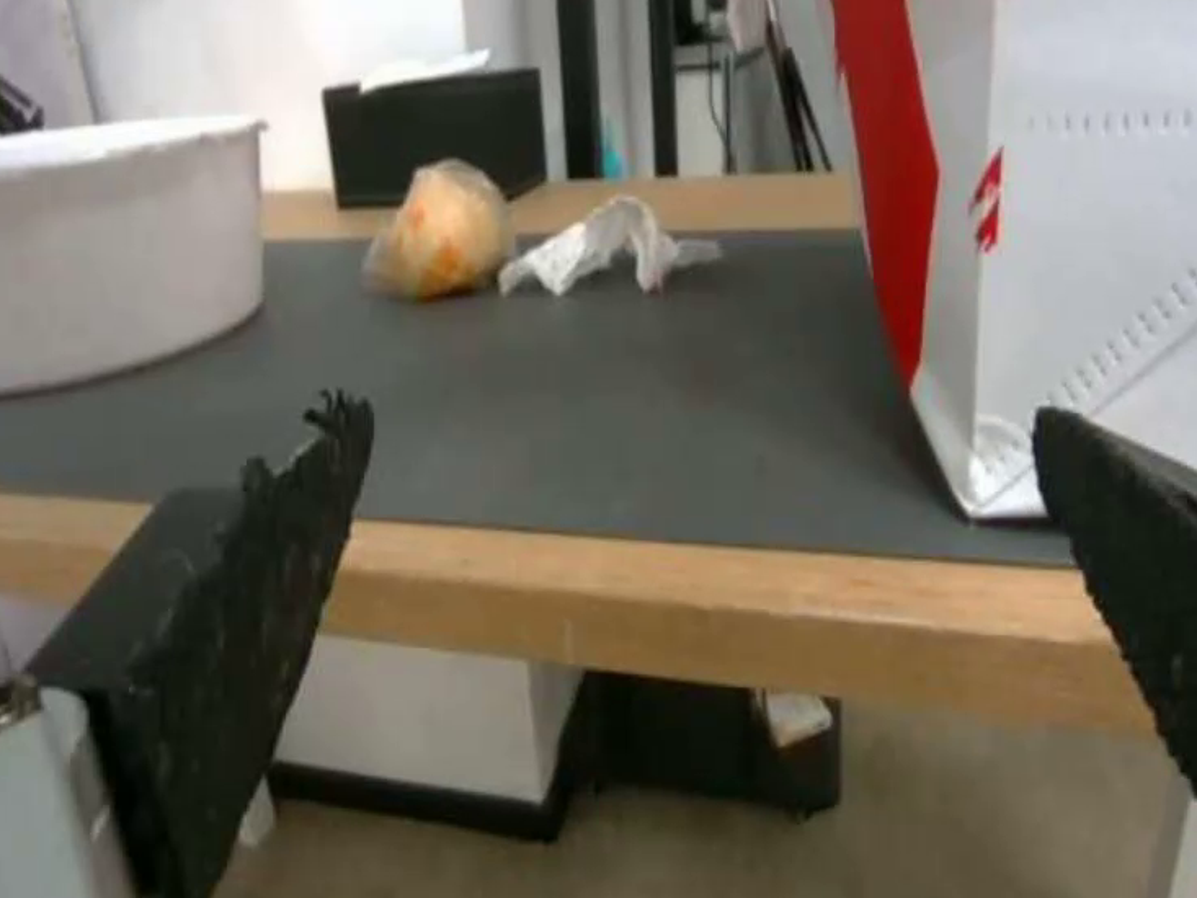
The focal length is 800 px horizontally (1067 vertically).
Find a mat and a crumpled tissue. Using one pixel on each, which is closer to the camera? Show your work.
Mat: at (590, 394), depth ~ 37.9 cm
Crumpled tissue: at (598, 247), depth ~ 52.0 cm
Compare the depths: 37.9 < 52.0
Closer: mat
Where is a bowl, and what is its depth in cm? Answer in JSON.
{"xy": [57, 266], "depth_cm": 40.5}
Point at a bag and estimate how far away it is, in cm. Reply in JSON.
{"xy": [1163, 164], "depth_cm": 22.1}
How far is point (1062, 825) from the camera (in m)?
1.172
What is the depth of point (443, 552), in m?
0.279
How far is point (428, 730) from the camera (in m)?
1.230
